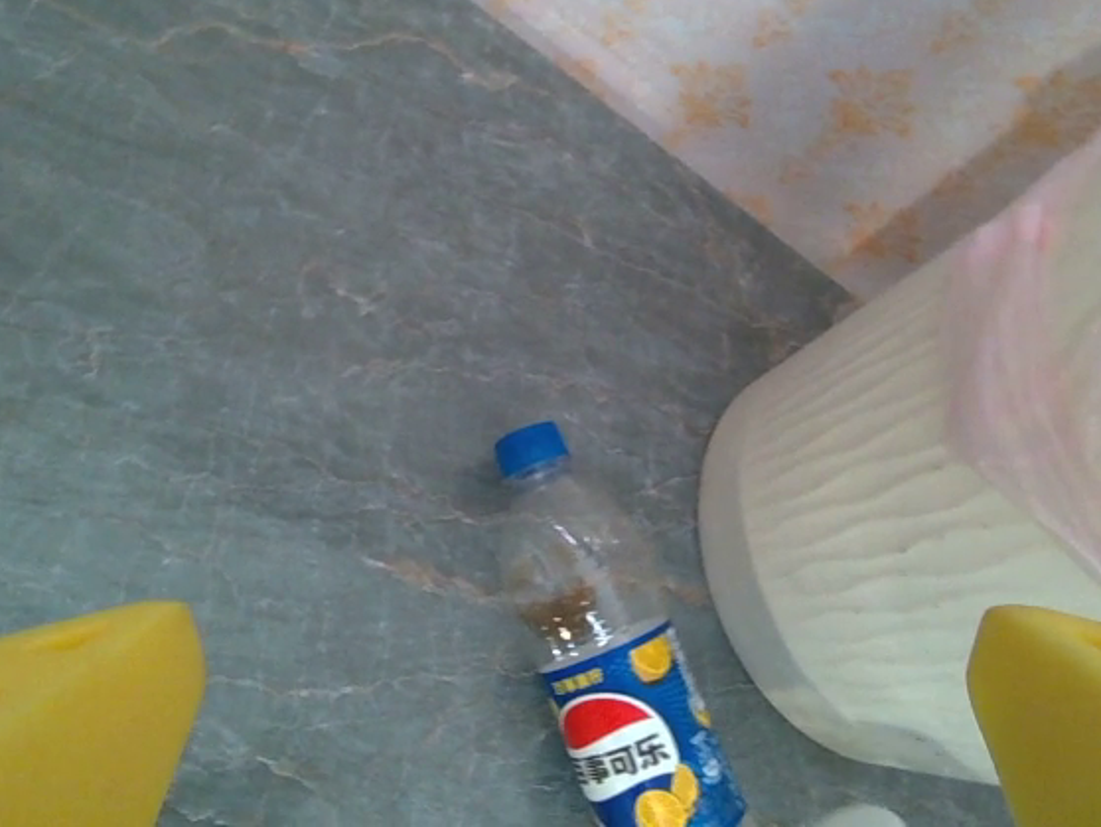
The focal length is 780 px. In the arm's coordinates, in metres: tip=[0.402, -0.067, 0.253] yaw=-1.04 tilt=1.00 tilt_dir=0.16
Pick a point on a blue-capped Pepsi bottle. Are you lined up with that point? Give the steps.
Blue-capped Pepsi bottle: pixel (577, 561)
Spot straight below the gripper: (270, 702)
Error right in the picture: about 0.103 m
Error up in the picture: about 0.053 m
Picture right, in the arm's axes = (cos(yaw), sin(yaw)) = (cos(-1.04), sin(-1.04)) = (0.506, -0.862)
Picture up, in the arm's axes = (-sin(yaw), cos(yaw)) = (0.862, 0.506)
Move = error right * picture right + error up * picture up = 0.103 * (0.506, -0.862) + 0.053 * (0.862, 0.506) = (0.098, -0.062) m
New position = tip + move = (0.402, -0.067) + (0.098, -0.062) = (0.500, -0.129) m
Length of the move = sqrt(0.098^2 + (-0.062)^2) = 0.116 m
Lined up (within 0.02 m)? 0.116 >= 0.02, so no
